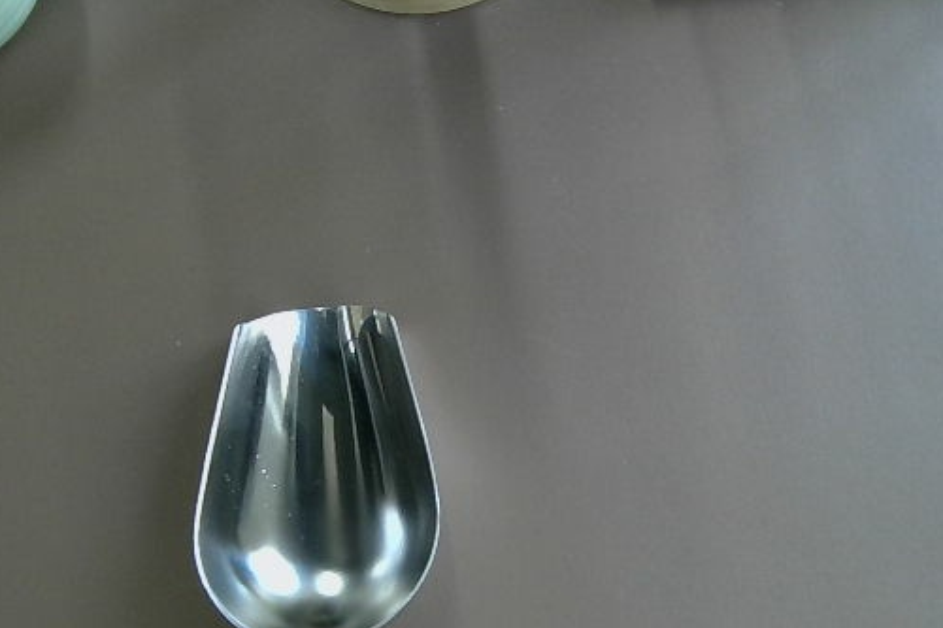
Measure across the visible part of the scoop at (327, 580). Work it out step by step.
Actual size ≈ 8.5 cm
Edge pixels: (200, 580), (421, 580)
Size in the image = 421 − 200 = 221 px
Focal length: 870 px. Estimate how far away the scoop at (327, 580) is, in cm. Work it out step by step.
Distance from the camera = focal length × actual size / size in the image = 870 × 8.5 / 221 = 33.5 cm
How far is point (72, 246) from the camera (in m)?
0.401
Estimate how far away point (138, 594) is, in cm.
38.0
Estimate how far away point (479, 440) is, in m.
0.380
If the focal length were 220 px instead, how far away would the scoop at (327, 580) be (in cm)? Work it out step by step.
Distance from the camera = focal length × actual size / size in the image = 220 × 8.5 / 221 = 8.5 cm
